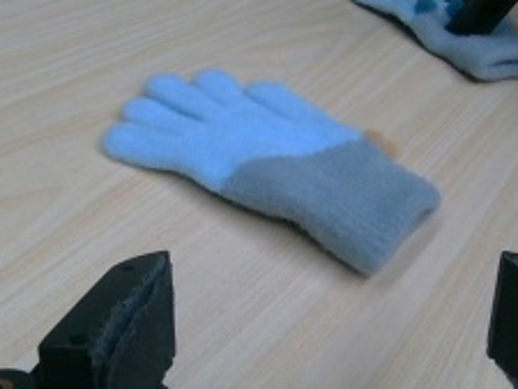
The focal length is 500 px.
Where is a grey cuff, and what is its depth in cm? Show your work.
Location: (353, 199)
Endpoints: (274, 157), (409, 231)
Span in the image = √((409 − 274)² + (231 − 157)²) = 154 px
Actual span ≈ 5.9 cm
Depth = focal length × actual span ÷ span in the image = 500 × 5.9 ÷ 154 = 19.2 cm
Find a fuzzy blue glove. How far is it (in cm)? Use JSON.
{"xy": [217, 132], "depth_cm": 20.6}
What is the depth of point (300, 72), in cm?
26.5
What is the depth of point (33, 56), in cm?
23.3
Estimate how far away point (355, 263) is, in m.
0.174
